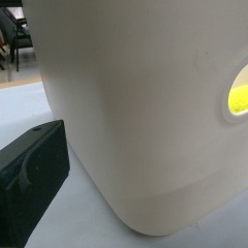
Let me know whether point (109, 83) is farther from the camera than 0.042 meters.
yes
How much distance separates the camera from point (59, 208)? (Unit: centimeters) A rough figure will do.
19 centimeters
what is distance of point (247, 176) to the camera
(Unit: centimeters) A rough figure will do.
17 centimeters
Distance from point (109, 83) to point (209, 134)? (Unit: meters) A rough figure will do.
0.06 meters
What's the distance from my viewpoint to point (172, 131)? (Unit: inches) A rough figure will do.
4 inches
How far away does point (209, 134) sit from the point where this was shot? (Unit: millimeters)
119 millimeters
